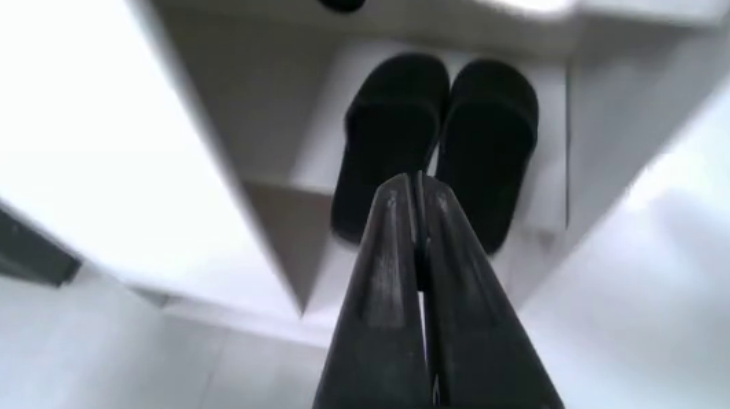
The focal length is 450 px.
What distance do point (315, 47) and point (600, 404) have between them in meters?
0.652

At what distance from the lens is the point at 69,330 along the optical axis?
81.8cm

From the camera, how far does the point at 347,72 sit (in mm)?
499

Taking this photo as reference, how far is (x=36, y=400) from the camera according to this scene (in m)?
0.758

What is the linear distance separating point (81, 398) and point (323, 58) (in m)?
0.688

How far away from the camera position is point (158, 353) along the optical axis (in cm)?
77.9

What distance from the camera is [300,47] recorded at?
0.518 meters

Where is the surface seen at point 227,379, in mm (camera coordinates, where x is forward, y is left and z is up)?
(740, 226, -287)

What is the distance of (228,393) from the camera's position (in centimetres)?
73.3

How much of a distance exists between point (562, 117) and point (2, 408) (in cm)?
95.6

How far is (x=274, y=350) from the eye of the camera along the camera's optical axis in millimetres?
747

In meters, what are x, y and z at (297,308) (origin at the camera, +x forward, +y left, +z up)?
(0.615, 0.092, -0.141)

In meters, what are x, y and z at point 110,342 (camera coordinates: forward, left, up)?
(0.804, 0.449, -0.244)

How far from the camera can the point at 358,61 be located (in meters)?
0.504

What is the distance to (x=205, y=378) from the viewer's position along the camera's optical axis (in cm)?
74.6
